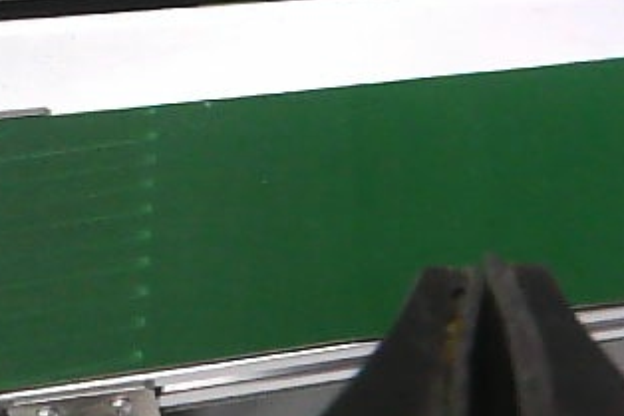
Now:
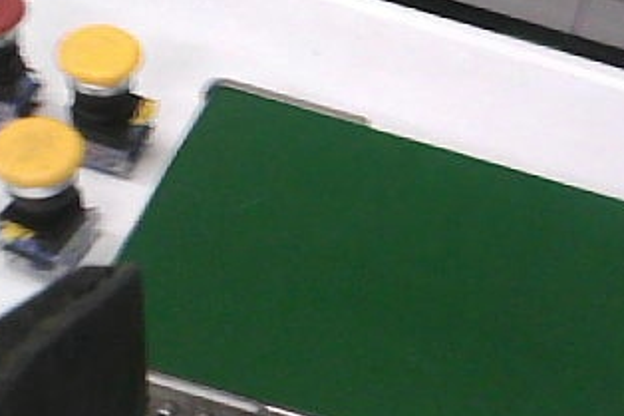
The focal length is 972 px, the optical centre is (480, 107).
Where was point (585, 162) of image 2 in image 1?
[314, 87]
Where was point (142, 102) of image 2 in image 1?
out of view
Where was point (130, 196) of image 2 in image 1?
out of view
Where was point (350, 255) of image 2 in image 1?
[60, 233]
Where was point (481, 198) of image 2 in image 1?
[188, 136]
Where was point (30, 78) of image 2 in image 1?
out of view
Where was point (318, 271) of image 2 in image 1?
[29, 258]
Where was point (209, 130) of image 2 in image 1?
out of view
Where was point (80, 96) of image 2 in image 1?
out of view
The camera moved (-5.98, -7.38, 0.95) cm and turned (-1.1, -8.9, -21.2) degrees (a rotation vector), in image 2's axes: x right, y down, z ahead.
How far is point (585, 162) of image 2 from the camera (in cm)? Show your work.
Same point in image 1: (314, 87)
Lens distortion: small
With the camera's turn undone = (314, 87) rotated by (1.1, 8.9, 21.2) degrees = (485, 39)
Parallax in y = 39 − 162 = -123 px
Pixels from centre = 39 − 107 = -68 px
Depth = (focal length × move down − pixels from centre × move ahead) ÷ parallax = (972 × (-7.38) − (-68) × 0.95) ÷ (-123) = (-7173.36 − (-64.6)) ÷ (-123) = -7108.76 ÷ (-123) = 57.8 cm
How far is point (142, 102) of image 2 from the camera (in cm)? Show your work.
Same point in image 1: out of view, so can't triangulate
Depth by eye ≈ 49.4 cm
